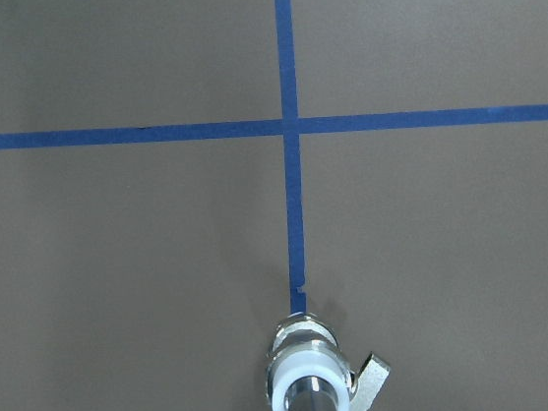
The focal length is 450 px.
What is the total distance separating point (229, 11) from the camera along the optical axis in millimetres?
287

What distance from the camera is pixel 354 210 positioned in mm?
284

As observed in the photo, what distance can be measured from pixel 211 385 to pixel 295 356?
108 mm

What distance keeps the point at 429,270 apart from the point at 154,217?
0.176 meters

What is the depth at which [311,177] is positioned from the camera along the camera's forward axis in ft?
0.936

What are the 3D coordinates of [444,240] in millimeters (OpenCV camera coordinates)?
(106, 22, 281)

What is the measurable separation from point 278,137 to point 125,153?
3.88 inches

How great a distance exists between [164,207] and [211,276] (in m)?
0.053

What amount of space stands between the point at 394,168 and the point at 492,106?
2.81 inches

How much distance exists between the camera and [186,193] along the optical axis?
0.289 m

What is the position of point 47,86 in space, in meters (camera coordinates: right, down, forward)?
(-0.146, -0.077, 0.294)

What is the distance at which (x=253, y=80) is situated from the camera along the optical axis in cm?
28.7

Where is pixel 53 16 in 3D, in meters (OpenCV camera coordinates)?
(-0.142, -0.122, 0.293)

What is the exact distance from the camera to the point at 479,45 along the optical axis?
0.917 feet

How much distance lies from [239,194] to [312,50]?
0.101 meters

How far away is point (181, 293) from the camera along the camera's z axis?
29.0 centimetres

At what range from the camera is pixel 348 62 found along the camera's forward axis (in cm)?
28.4

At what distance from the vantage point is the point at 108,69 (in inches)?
11.48
